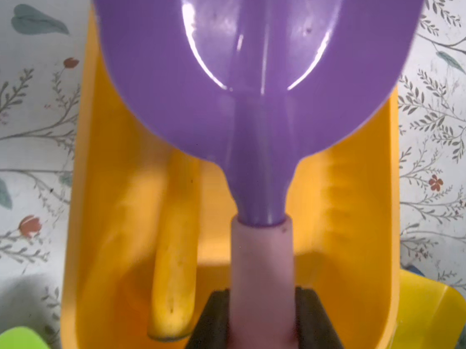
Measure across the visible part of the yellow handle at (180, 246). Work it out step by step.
True size ~ 2.4 cm
Edges: (157, 244), (198, 248)
Size in pixels = sqrt((198 - 157)**2 + (248 - 244)**2) = 41 px
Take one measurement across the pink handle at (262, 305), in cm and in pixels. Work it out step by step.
True size ~ 1.8 cm
Edges: (229, 305), (294, 305)
Size in pixels = 294 - 229 = 65 px
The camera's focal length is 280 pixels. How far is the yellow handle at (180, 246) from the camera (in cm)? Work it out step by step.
Depth = focal length * true size / size in pixels = 280 * 2.4 / 41 = 16.4 cm
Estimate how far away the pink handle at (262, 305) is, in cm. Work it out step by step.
Depth = focal length * true size / size in pixels = 280 * 1.8 / 65 = 7.8 cm
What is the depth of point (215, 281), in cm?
18.8
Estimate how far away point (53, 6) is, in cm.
17.9
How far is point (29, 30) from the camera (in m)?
0.17
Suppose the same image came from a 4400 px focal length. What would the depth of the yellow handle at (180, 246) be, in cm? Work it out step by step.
Depth = focal length * true size / size in pixels = 4400 * 2.4 / 41 = 257.6 cm
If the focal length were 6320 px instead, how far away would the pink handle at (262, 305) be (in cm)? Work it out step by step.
Depth = focal length * true size / size in pixels = 6320 * 1.8 / 65 = 175.0 cm
